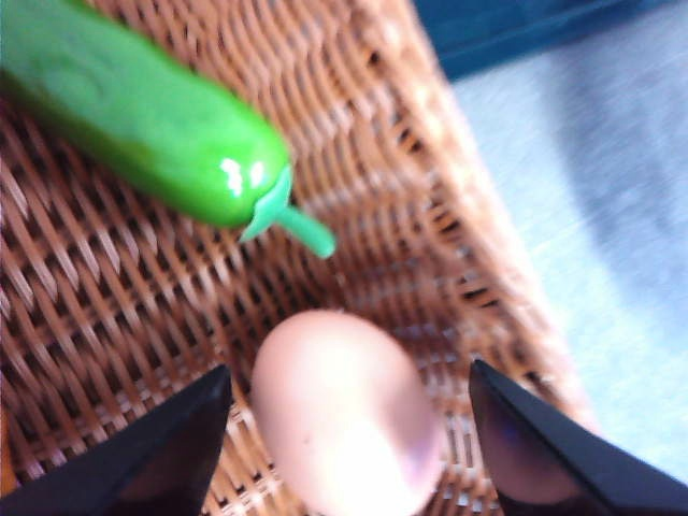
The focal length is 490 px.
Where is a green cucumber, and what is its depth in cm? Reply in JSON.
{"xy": [141, 118], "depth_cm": 10.7}
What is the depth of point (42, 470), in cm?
12.0
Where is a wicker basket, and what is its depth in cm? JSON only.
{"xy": [430, 161], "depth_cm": 11.5}
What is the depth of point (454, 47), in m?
0.191
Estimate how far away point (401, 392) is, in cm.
12.0
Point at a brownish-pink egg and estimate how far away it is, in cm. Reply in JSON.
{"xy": [344, 414], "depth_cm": 11.3}
